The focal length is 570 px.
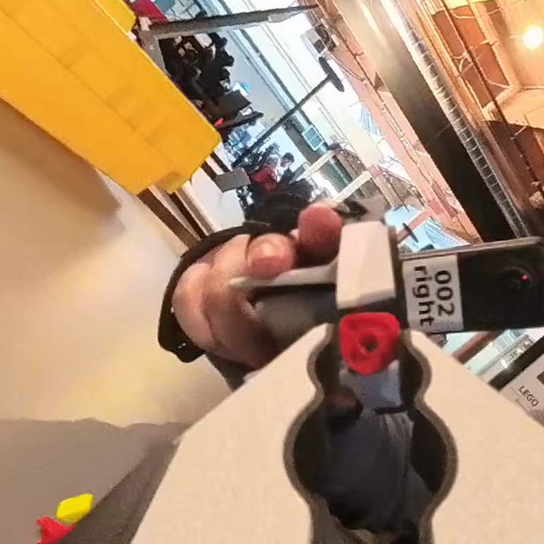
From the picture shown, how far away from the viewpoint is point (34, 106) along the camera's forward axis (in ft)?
1.690

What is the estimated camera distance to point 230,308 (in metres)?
0.252

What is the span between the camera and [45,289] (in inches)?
12.24

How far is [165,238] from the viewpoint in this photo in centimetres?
61.7

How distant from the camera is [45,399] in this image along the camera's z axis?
231mm

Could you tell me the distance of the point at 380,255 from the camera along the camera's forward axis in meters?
0.181

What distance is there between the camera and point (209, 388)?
1.274ft

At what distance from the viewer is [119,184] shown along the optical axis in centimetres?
62.9
